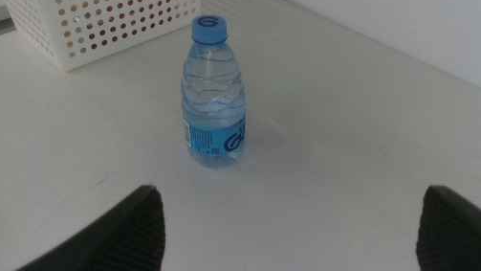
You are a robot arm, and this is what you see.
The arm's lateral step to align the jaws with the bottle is 2.5 inches to the left.
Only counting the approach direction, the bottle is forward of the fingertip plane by 11.2 inches.
